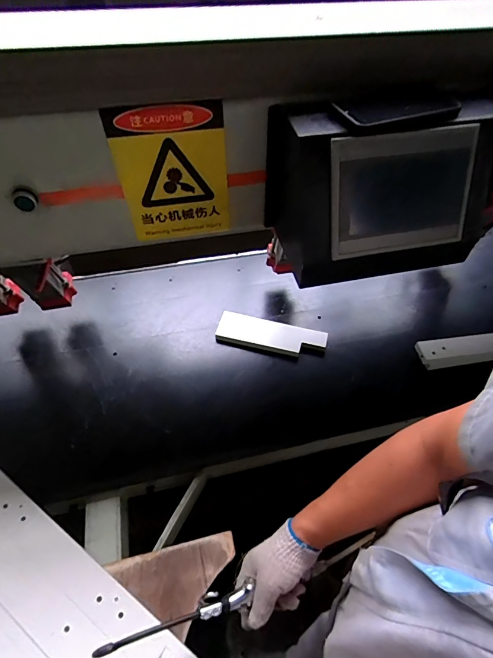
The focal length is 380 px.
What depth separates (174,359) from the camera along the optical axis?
80.7 cm

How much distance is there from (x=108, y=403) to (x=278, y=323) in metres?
0.385

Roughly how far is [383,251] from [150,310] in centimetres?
55.2

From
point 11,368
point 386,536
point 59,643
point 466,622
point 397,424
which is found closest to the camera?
point 466,622

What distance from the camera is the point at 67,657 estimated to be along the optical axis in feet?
1.617

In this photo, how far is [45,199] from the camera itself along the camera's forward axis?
20.87 inches

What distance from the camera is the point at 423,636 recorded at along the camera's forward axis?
23.9 cm

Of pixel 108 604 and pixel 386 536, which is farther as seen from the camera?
pixel 108 604

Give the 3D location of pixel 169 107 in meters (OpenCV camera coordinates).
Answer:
(-0.091, -0.265, 0.472)

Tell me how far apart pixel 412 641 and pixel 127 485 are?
541 millimetres

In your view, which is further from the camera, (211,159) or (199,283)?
(199,283)

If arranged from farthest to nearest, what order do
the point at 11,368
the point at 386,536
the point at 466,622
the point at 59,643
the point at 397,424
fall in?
the point at 11,368
the point at 397,424
the point at 59,643
the point at 386,536
the point at 466,622

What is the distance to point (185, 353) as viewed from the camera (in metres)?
0.819

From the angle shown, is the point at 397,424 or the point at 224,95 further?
the point at 397,424

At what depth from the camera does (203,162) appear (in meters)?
0.522

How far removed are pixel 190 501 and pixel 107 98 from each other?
0.622 m

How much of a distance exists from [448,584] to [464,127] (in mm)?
496

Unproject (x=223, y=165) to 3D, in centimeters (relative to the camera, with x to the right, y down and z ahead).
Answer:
(-3.0, -22.5, 53.5)

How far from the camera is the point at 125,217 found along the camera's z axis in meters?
0.568

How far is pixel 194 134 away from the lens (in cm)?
49.1

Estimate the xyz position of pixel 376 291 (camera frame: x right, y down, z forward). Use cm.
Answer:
(31.3, -8.7, 88.9)

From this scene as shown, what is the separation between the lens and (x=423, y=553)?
0.333m

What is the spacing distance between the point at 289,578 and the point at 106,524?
336mm
